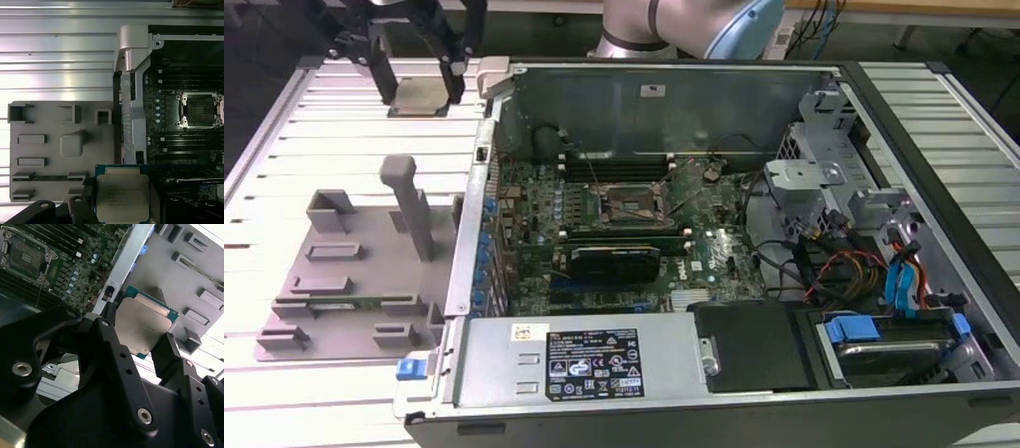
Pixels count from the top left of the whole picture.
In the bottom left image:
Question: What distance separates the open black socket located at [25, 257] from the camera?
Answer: 34.8 centimetres

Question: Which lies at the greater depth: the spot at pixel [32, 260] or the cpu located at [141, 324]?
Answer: the spot at pixel [32, 260]

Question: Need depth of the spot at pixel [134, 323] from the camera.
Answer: 14.0 centimetres

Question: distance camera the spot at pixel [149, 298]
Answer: 13.3 centimetres

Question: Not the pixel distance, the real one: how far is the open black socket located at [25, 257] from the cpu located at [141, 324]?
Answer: 30.7 centimetres

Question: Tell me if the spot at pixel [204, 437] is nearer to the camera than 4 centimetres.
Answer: no

